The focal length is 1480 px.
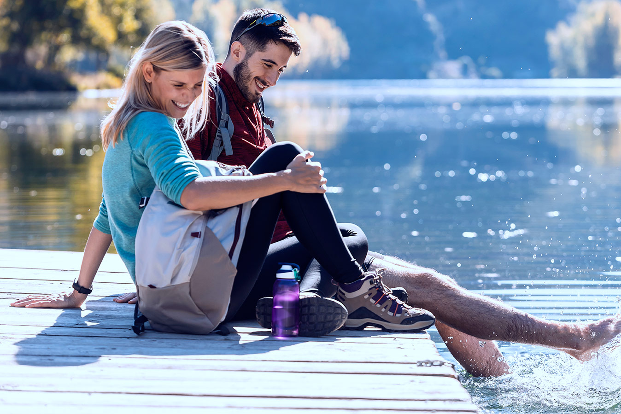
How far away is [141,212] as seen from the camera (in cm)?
601

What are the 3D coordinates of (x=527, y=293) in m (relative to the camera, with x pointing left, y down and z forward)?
(-1.69, 0.67, 11.52)

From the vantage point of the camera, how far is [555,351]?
829 cm

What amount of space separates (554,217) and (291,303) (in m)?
13.1

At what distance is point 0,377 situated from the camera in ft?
16.6

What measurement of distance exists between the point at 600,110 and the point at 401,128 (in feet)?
54.3

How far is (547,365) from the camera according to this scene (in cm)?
786

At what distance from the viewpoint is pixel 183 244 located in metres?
5.58

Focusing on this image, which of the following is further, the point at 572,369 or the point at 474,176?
the point at 474,176

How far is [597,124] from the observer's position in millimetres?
49344

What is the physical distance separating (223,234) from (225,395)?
3.32 feet

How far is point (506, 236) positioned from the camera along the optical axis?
1655 cm

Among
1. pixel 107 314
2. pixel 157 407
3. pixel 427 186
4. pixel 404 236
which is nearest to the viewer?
pixel 157 407

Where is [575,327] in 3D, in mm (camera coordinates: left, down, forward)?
(-1249, 570, 6980)

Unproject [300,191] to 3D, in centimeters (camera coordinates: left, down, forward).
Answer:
(4, -6, 591)

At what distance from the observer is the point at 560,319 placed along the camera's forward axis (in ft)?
32.4

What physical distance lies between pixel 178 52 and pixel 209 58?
0.28 m

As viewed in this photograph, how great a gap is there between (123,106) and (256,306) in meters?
1.05

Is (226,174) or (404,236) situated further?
(404,236)

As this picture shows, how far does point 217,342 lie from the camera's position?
5.92 metres

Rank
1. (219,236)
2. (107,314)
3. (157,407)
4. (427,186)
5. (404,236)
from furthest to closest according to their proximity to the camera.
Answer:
(427,186) → (404,236) → (107,314) → (219,236) → (157,407)

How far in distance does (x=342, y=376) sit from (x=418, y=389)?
343 millimetres

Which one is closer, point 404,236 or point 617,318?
point 617,318
